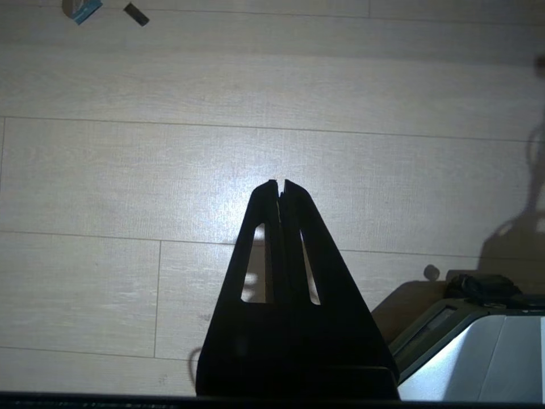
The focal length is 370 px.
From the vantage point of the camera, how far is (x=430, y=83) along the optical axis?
0.640 m

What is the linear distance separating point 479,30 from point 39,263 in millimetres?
842

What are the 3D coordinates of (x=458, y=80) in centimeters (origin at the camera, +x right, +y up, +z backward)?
(31.2, 20.9, -64.2)

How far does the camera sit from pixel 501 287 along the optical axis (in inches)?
18.43

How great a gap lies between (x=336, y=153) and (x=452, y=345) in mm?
346

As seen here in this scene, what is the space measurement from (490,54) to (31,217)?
826mm

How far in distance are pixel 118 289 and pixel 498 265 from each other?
0.632 meters

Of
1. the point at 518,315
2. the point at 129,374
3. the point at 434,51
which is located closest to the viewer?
the point at 518,315

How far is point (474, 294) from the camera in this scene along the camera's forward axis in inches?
17.78

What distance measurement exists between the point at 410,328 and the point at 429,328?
0.118ft

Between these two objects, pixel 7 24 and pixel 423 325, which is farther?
pixel 7 24

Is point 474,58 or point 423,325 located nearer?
point 423,325

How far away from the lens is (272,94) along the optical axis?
2.059ft

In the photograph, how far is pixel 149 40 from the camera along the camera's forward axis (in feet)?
2.038

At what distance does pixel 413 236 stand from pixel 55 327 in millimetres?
619

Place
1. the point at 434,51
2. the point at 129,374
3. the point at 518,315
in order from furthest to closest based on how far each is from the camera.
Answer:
the point at 434,51 → the point at 129,374 → the point at 518,315

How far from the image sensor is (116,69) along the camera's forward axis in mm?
617

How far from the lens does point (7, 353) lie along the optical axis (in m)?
0.589

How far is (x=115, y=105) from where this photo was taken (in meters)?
0.615

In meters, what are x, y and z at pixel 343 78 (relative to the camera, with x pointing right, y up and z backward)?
(0.119, 0.213, -0.634)

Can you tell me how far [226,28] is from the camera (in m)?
0.628

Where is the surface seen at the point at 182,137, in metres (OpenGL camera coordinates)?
(-0.153, 0.114, -0.617)

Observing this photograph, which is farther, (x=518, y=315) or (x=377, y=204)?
(x=377, y=204)
